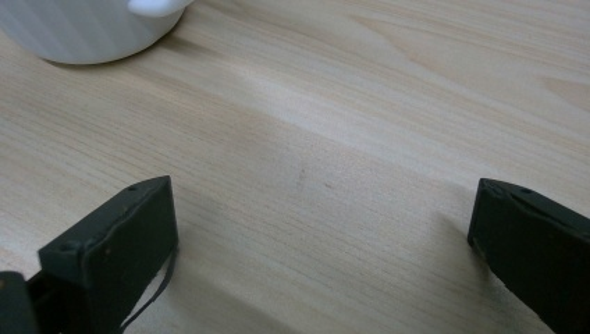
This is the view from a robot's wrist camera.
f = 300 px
point (317,39) distance from lens: 0.141 meters
point (343,219) range from camera: 0.102 meters
point (390,56) range from camera: 0.136 meters
camera range to point (217,160): 0.112 meters
distance camera to point (68,50): 0.122 meters
